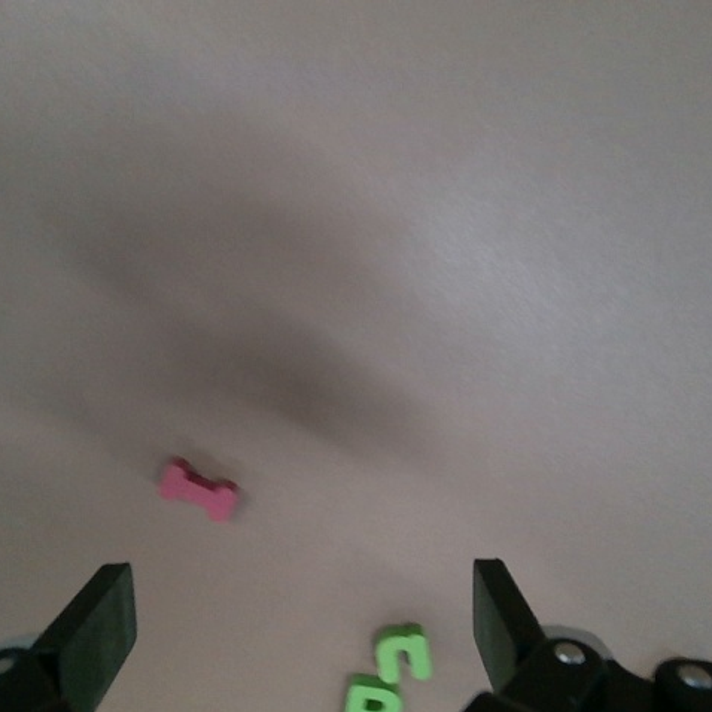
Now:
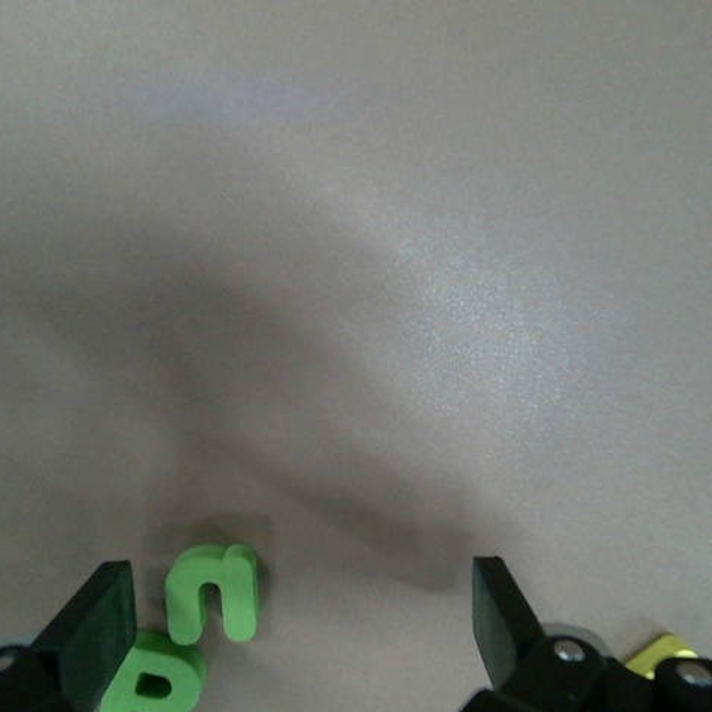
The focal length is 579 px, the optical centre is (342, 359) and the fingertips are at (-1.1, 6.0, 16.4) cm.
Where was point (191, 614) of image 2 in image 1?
[392, 666]
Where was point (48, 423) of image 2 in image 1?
[291, 568]
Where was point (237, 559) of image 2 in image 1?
[416, 635]
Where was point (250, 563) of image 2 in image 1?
[424, 636]
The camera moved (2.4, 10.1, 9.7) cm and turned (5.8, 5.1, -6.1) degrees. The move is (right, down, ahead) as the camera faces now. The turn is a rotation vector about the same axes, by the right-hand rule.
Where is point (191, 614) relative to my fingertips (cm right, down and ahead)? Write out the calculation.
Same point in image 1: (392, 666)
Lens distortion: small
With the camera's turn undone = (392, 666) rotated by (-5.8, -5.1, 6.1) degrees = (304, 746)
Shift in y = 746 - 614 = 132 px
Pixels from centre = 746 - 359 = 387 px
Depth = (focal length * move down - pixels from centre * move ahead) / shift = (579 * 10.1 - 387 * 9.7) / 132 = (5847.9 - 3753.9) / 132 = 2094 / 132 = 15.9 cm
Right of the camera = (x - centre x) * depth / focal length = (191 - 342) * 15.9 / 579 = -4.1 cm
Down from the camera = (y - centre y) * depth / focal length = (614 - 359) * 15.9 / 579 = 7.0 cm
From the fingertips = (right, down, depth) - fingertips = (-4.1, 7.0, 15.9) - (-1.1, 6.0, 16.4) = (-3.0, 1.0, -0.5) cm
Would closing now pinch that exact spot? maybe
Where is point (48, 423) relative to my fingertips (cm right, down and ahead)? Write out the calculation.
Same point in image 1: (291, 568)
Lens distortion: small
With the camera's turn undone = (291, 568) rotated by (-5.8, -5.1, 6.1) degrees = (209, 630)
Shift in y = 630 - 423 = 207 px
Pixels from centre = 630 - 359 = 271 px
Depth = (focal length * move down - pixels from centre * move ahead) / shift = (579 * 10.1 - 271 * 9.7) / 207 = (5847.9 - 2628.7) / 207 = 3219.2 / 207 = 15.6 cm
Right of the camera = (x - centre x) * depth / focal length = (48 - 342) * 15.6 / 579 = -7.9 cm
Down from the camera = (y - centre y) * depth / focal length = (423 - 359) * 15.6 / 579 = 1.7 cm
From the fingertips = (right, down, depth) - fingertips = (-7.9, 1.7, 15.6) - (-1.1, 6.0, 16.4) = (-6.8, -4.3, -0.8) cm
Would closing now pinch that exact spot? no
